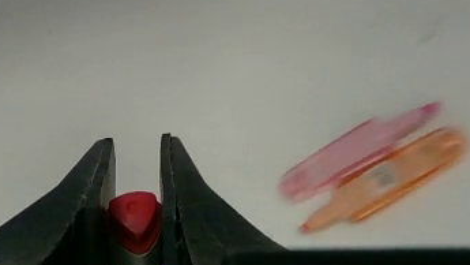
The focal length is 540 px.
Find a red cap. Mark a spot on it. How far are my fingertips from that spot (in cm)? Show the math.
Where the fingertips would meet: at (139, 151), depth ≈ 14.9 cm
Red cap: at (135, 211), depth ≈ 11.4 cm
Forward = object depth - fingertip depth = 11.4 - 14.9 = -3.5 cm
Right of the fingertips ≈ 0.0 cm
Down from the fingertips ≈ 0.8 cm
Distance = √(forward² + right² + down²) = √((-3.5)² + 0.0² + 0.8²) = 3.6 cm
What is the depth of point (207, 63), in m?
0.476
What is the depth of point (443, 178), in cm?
31.6
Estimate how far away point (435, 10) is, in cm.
35.1
